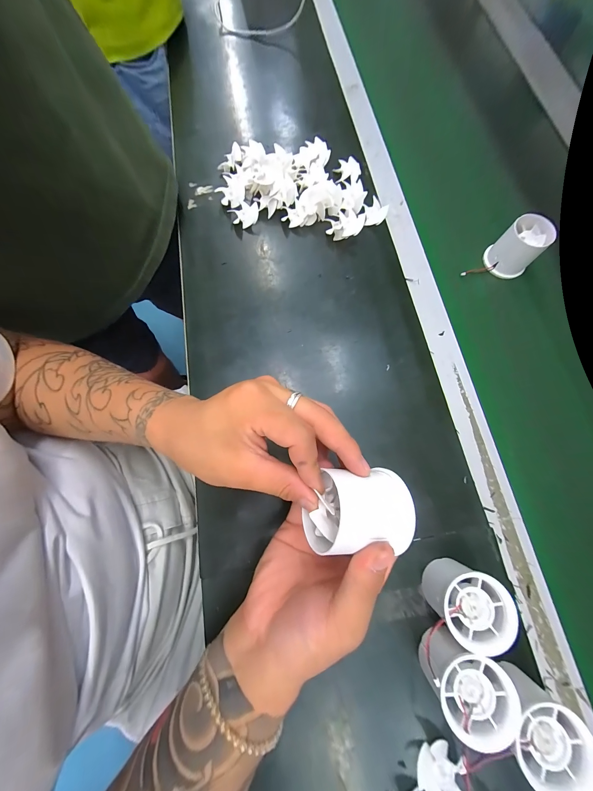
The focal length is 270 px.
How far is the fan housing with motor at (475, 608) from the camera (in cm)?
24.1
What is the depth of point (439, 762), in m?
0.218
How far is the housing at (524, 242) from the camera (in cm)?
35.1
